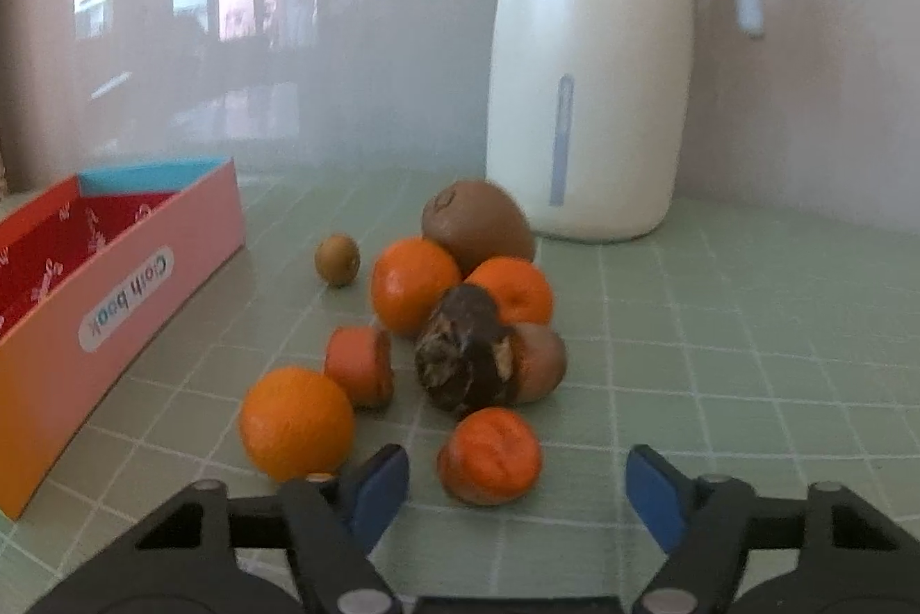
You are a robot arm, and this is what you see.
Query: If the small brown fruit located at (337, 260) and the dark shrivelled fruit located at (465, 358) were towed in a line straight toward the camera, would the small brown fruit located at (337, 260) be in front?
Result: no
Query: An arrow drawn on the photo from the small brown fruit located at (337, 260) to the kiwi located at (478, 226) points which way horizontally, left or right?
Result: right
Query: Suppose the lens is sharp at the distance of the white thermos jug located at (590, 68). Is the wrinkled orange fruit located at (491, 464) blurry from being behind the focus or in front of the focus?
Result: in front of the focus
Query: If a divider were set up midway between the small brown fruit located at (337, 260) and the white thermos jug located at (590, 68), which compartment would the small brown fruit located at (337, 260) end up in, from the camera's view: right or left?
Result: left
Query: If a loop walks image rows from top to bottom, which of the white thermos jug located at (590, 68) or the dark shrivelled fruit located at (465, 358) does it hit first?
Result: the white thermos jug
